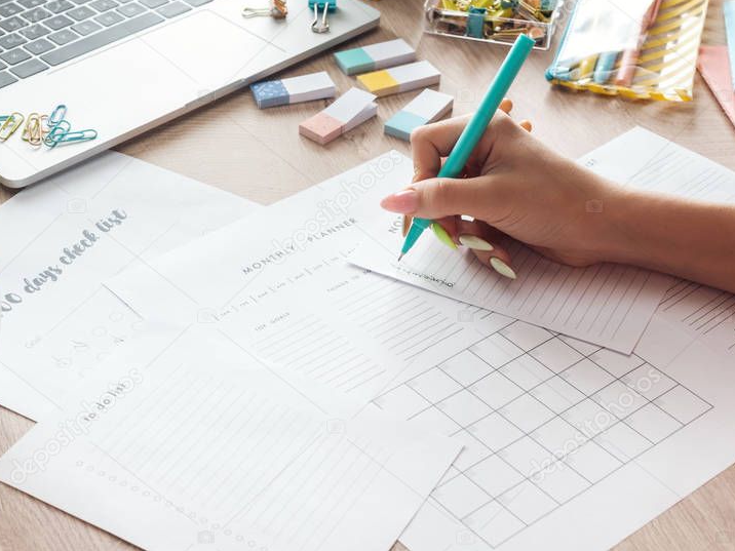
In the real world which is larger: the teal pen near 475,126 or the laptop key near 102,38?
The teal pen, by longest dimension.
Is the laptop key near 102,38 or the teal pen near 475,126 the nearer one?
Pretty sure it's the teal pen.
Grasp planning: width of the teal pen near 475,126? I need it in inches.
Maybe 0.4 in.
